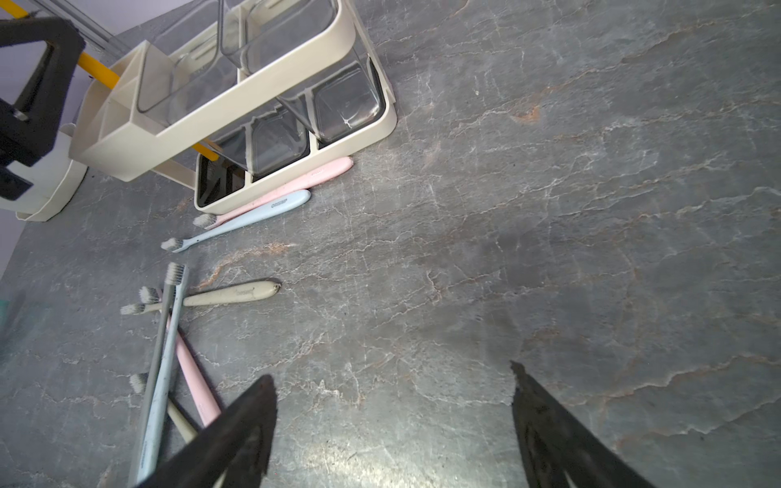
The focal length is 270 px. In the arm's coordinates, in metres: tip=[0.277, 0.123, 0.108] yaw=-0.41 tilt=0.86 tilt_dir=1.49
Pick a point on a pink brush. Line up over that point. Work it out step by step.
Pink brush: pixel (296, 181)
Spot straight below the gripper: (446, 367)
Gap right in the image ≈ -0.133 m
Gap up in the image ≈ 0.150 m
Image right, in the arm's axes = (cos(yaw), sin(yaw)) = (cos(-0.41), sin(-0.41)) = (0.917, -0.399)
Image up, in the arm's axes = (-sin(yaw), cos(yaw)) = (0.399, 0.917)
Move = gap right · image right + gap up · image up = -0.133 · (0.917, -0.399) + 0.150 · (0.399, 0.917) = (-0.062, 0.191) m
Goal = tip + move = (0.277, 0.123) + (-0.062, 0.191) = (0.215, 0.314) m
Distance to move = √((-0.062)² + 0.191²) = 0.201 m
Lined up before moving (within 0.02 m)? 0.201 ≥ 0.02, so no
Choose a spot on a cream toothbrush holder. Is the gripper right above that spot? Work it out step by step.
Cream toothbrush holder: pixel (236, 105)
Spot straight below the gripper: (446, 367)
Gap right in the image ≈ -0.120 m
Gap up in the image ≈ 0.160 m
Image right, in the arm's axes = (cos(yaw), sin(yaw)) = (cos(-0.41), sin(-0.41)) = (0.917, -0.399)
Image up, in the arm's axes = (-sin(yaw), cos(yaw)) = (0.399, 0.917)
Move = gap right · image right + gap up · image up = -0.120 · (0.917, -0.399) + 0.160 · (0.399, 0.917) = (-0.046, 0.195) m
Goal = tip + move = (0.277, 0.123) + (-0.046, 0.195) = (0.231, 0.318) m
Distance to move = √((-0.046)² + 0.195²) = 0.200 m
Lined up (within 0.02 m)? 0.200 ≥ 0.02, so no
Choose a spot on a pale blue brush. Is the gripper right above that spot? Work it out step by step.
Pale blue brush: pixel (254, 213)
Spot straight below the gripper: (446, 367)
Gap right in the image ≈ -0.180 m
Gap up in the image ≈ 0.127 m
Image right, in the arm's axes = (cos(yaw), sin(yaw)) = (cos(-0.41), sin(-0.41)) = (0.917, -0.399)
Image up, in the arm's axes = (-sin(yaw), cos(yaw)) = (0.399, 0.917)
Move = gap right · image right + gap up · image up = -0.180 · (0.917, -0.399) + 0.127 · (0.399, 0.917) = (-0.114, 0.188) m
Goal = tip + move = (0.277, 0.123) + (-0.114, 0.188) = (0.163, 0.311) m
Distance to move = √((-0.114)² + 0.188²) = 0.220 m
Lined up (within 0.02 m)? 0.220 ≥ 0.02, so no
